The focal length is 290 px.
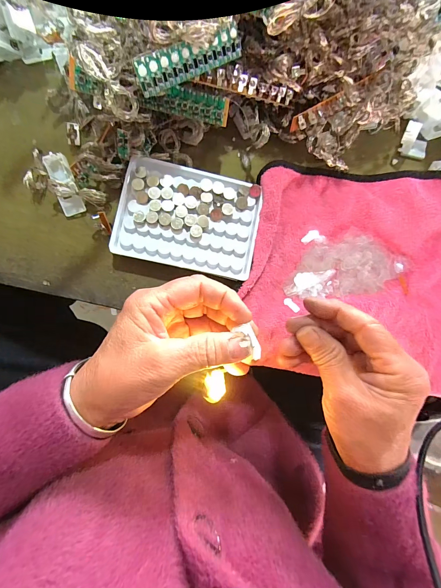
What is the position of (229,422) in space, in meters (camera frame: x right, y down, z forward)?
(0.011, 0.160, 0.356)

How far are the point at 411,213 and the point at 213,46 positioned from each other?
23.2cm

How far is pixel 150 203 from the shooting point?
0.26m

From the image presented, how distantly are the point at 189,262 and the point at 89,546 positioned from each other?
21.1cm

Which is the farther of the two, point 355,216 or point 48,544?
point 355,216

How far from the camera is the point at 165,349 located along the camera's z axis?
7.35 inches

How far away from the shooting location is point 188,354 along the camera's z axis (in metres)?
0.19

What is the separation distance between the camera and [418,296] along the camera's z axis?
0.29m

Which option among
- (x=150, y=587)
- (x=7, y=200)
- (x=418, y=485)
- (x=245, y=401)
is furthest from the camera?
(x=245, y=401)

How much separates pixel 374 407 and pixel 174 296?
0.16m

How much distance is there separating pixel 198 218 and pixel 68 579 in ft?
0.83

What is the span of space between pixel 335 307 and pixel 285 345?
0.05m

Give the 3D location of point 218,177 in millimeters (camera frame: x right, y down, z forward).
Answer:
(-2, -111, 272)

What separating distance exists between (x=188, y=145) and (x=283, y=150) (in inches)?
3.98

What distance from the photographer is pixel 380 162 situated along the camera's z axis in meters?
0.31

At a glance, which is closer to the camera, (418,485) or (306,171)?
(418,485)

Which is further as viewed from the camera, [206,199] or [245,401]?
[245,401]

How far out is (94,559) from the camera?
0.16 metres

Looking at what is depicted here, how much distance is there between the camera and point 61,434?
0.18m

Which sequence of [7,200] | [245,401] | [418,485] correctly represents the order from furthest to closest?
[245,401], [7,200], [418,485]

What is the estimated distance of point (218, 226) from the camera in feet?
0.89

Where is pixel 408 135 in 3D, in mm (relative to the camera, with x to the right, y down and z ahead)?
(191, -161, 290)

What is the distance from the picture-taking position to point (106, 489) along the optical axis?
204 millimetres
